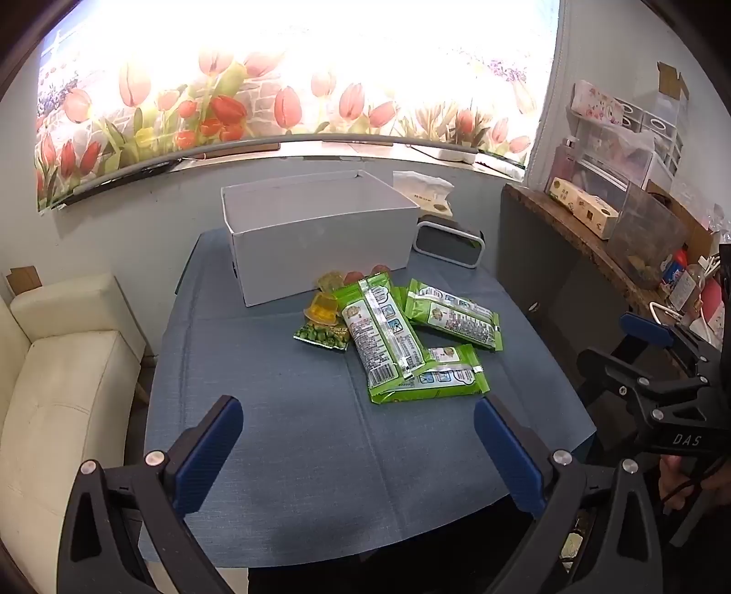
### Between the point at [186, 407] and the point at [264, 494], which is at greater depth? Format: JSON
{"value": "point at [186, 407]"}

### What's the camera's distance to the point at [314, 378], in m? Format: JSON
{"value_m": 0.315}

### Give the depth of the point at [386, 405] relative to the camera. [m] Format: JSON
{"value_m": 0.298}

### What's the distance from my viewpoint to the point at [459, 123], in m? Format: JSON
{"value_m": 0.595}

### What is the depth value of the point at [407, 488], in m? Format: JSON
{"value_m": 0.233}

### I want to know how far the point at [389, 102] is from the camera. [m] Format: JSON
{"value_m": 0.515}

